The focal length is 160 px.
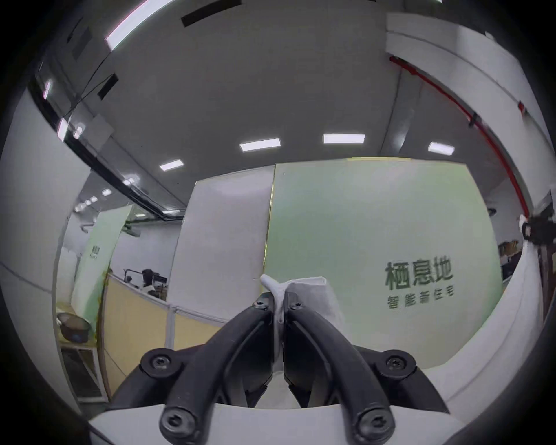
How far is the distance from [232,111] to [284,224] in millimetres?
3714

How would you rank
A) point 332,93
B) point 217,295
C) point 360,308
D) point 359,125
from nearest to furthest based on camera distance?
point 360,308, point 217,295, point 332,93, point 359,125

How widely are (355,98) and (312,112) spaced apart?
3.524 ft

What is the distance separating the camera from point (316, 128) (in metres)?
3.549

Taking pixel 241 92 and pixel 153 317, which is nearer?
pixel 153 317

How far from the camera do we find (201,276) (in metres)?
0.625

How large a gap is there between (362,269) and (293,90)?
11.942ft

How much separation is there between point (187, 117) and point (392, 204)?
4.452 meters

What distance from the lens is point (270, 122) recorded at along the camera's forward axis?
3.432 metres

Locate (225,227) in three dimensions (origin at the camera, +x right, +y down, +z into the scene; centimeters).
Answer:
(-23.2, 1.9, 70.7)

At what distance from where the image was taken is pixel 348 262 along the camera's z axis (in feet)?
1.648

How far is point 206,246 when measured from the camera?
689 millimetres

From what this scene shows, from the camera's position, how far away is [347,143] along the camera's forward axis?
12.871 ft

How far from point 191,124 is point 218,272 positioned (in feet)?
13.995

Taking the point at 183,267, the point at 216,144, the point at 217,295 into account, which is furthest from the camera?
the point at 216,144

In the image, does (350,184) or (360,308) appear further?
(350,184)

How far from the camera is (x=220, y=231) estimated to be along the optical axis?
0.705 meters

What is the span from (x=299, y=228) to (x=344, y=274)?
228 millimetres

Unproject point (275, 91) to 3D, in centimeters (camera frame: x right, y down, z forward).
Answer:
(-5.9, -273.1, 272.1)

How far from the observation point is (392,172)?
60.6 centimetres

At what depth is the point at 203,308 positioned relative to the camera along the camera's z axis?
550 millimetres

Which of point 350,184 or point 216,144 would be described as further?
point 216,144

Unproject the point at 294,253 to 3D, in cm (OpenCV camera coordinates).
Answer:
(5.7, 10.6, 56.6)
